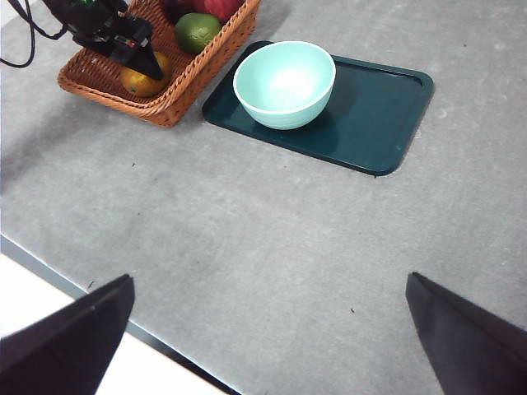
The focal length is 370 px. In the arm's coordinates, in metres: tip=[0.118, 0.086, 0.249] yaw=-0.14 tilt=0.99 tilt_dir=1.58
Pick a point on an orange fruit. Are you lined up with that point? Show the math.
Orange fruit: at (141, 81)
Where the gripper would land if lowered straight down: (330, 387)
Gap right in the picture ≈ -0.211 m
Gap up in the picture ≈ 0.357 m
Picture right, in the arm's axes = (cos(yaw), sin(yaw)) = (cos(-0.14), sin(-0.14)) = (0.990, -0.140)
Picture up, in the arm's axes = (-sin(yaw), cos(yaw)) = (0.140, 0.990)
Move = gap right * picture right + gap up * picture up = -0.211 * (0.990, -0.140) + 0.357 * (0.140, 0.990) = (-0.159, 0.383) m
Goal = tip + move = (0.118, 0.086) + (-0.159, 0.383) = (-0.041, 0.469) m
Distance to move = sqrt((-0.159)^2 + 0.383^2) = 0.415 m
Lined up (within 0.02 m)? 0.415 >= 0.02, so no
